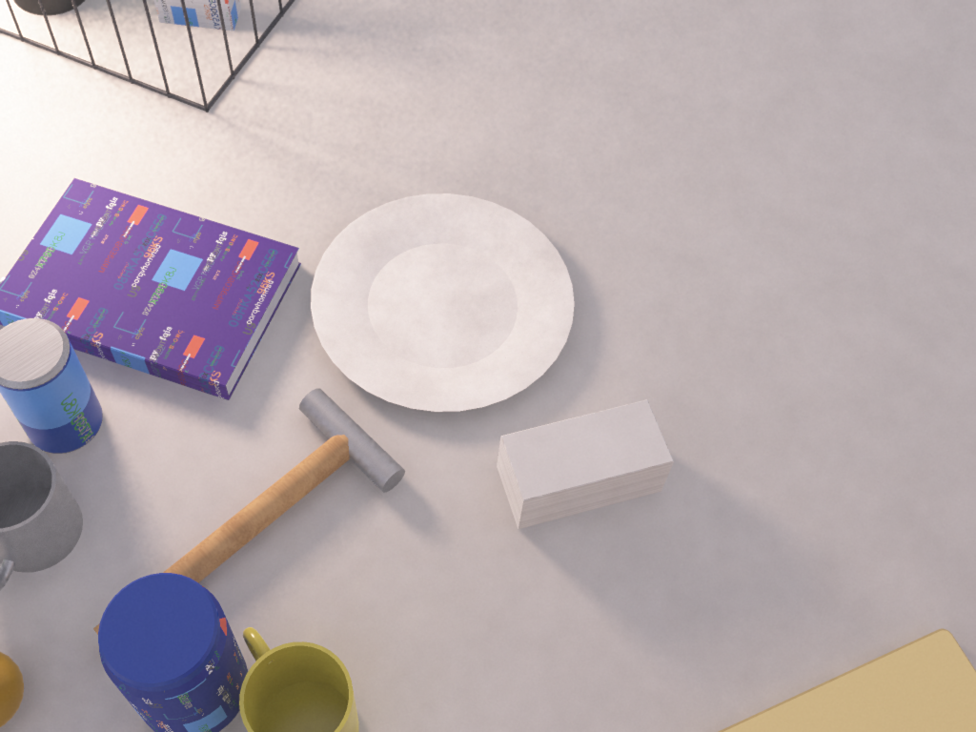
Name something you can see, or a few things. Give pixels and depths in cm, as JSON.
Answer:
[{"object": "mug", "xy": [295, 689], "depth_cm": 91.3}, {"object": "hammer", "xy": [294, 485], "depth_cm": 98.0}]

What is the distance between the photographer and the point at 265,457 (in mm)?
1019

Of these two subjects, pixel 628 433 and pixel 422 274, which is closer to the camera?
pixel 628 433

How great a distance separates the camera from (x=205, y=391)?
1.05m

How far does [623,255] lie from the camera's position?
115.3 centimetres

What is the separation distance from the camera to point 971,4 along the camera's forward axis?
1.37m

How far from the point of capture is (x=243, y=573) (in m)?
0.96

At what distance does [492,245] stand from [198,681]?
525mm

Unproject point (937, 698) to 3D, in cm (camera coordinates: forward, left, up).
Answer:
(92.7, -36.0, -26.6)

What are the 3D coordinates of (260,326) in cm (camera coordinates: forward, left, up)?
(107.4, 21.1, 3.7)

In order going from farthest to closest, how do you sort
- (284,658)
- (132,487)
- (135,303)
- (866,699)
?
(135,303) → (132,487) → (866,699) → (284,658)

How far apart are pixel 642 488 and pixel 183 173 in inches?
22.21

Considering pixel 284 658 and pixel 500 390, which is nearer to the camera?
pixel 284 658

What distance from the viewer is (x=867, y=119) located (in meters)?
1.26

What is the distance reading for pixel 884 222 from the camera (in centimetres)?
119.1

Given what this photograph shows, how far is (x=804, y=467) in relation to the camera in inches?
40.99

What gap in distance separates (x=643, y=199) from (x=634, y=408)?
288 millimetres

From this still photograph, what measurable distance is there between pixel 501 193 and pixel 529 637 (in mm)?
465
